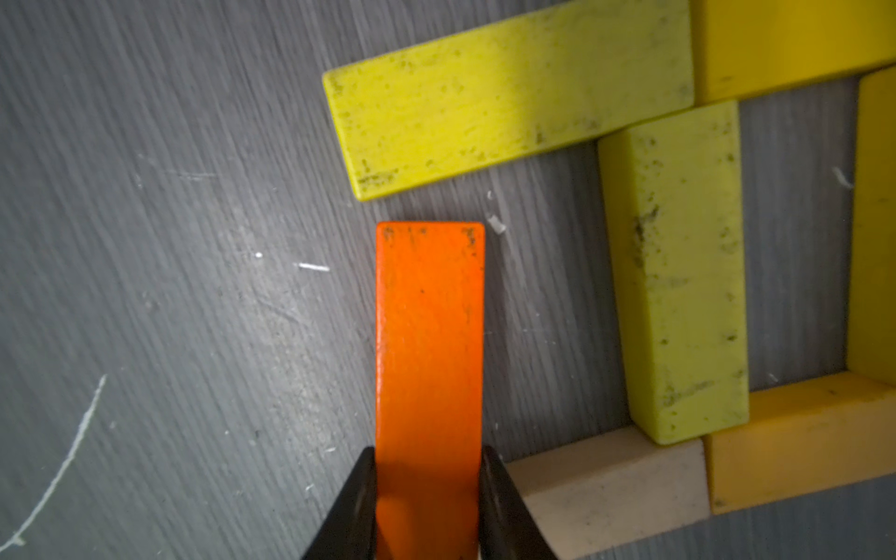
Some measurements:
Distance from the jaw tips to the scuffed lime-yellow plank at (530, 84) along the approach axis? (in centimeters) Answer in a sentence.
The remaining forward travel before the fingers are even with the scuffed lime-yellow plank at (530, 84) is 2.6 centimeters.
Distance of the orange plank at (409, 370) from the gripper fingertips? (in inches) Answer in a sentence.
The orange plank at (409, 370) sits 1.4 inches from the gripper's fingertips.
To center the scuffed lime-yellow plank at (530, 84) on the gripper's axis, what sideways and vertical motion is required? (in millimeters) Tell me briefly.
Move 23 millimeters to the right and 94 millimeters up.
